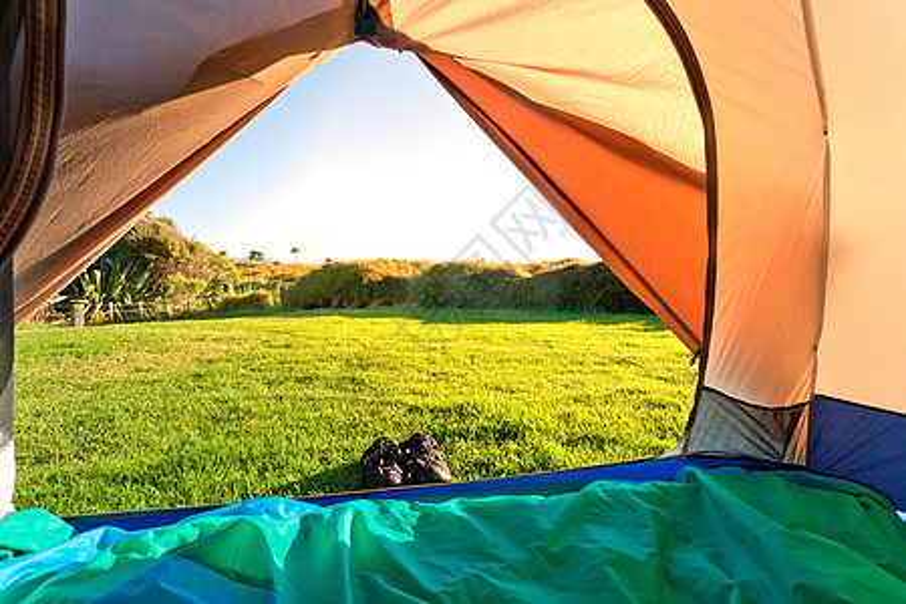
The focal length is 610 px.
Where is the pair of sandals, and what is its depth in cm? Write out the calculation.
Position in the image: (403, 464)
Edge pixels: (363, 466), (445, 462)
Size in pixels = √((445 - 363)² + (466 - 462)²) = 82 px
Real size ≈ 24.0 cm
Depth = focal length × real size / size in pixels = 610 × 24.0 / 82 = 178.5 cm
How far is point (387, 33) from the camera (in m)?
1.676
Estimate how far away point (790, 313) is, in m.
1.594
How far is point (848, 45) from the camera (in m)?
1.467
